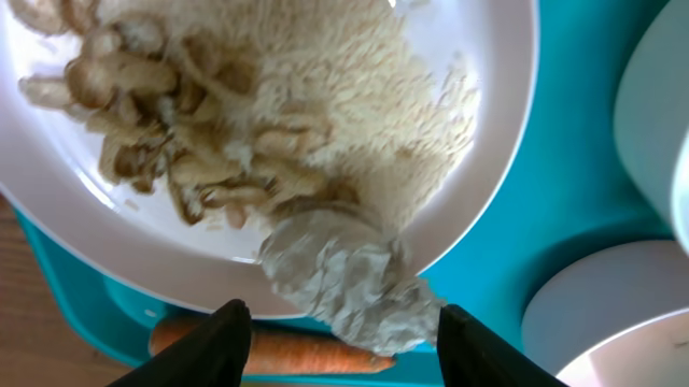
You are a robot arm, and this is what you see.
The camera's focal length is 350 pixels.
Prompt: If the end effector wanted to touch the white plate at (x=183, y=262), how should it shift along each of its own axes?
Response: Left by 7.3 centimetres, then down by 2.5 centimetres, then forward by 5.7 centimetres

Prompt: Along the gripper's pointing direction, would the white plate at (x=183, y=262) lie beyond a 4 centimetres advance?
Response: Yes

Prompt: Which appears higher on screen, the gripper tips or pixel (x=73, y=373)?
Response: The gripper tips

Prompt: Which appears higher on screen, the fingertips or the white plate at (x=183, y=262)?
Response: The white plate at (x=183, y=262)

